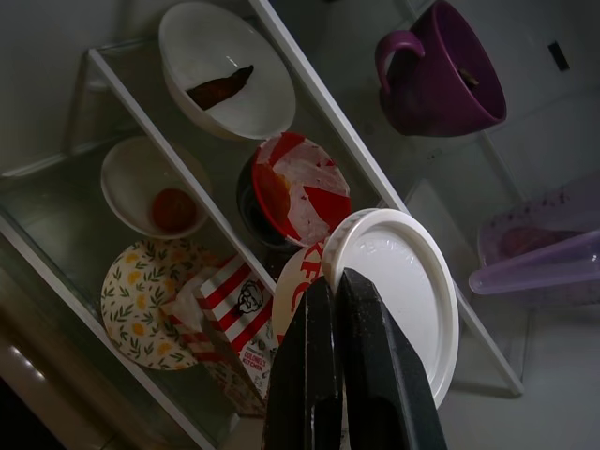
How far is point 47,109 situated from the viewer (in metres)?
0.381

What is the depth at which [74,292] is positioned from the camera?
466mm

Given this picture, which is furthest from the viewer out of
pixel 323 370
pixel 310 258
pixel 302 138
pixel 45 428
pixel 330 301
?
pixel 45 428

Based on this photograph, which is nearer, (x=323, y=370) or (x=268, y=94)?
(x=323, y=370)

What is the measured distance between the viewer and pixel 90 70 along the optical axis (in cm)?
36.6

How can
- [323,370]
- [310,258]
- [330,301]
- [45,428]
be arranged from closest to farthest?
[323,370] < [330,301] < [310,258] < [45,428]

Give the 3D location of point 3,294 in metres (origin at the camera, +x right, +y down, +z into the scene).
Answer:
(-0.444, 0.110, 0.565)

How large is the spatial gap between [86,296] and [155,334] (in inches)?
3.81

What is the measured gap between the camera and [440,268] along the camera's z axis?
146 mm

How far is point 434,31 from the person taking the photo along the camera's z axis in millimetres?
239

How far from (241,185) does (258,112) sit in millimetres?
104

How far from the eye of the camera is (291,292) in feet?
0.397

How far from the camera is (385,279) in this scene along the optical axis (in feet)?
0.451

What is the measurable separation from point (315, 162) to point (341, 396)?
1.157 ft

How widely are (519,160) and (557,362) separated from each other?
0.254 m

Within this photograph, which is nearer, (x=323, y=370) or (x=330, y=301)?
(x=323, y=370)

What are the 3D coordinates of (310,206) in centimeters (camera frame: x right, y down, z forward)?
(1.1, -1.6, 42.0)

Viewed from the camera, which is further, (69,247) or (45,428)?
(45,428)

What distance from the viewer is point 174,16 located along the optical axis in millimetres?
351

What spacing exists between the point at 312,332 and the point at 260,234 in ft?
0.920

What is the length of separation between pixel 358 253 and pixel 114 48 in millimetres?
340

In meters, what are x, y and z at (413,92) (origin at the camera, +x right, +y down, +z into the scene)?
(0.078, -0.089, 0.263)

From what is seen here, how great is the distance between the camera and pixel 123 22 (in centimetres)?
33.1
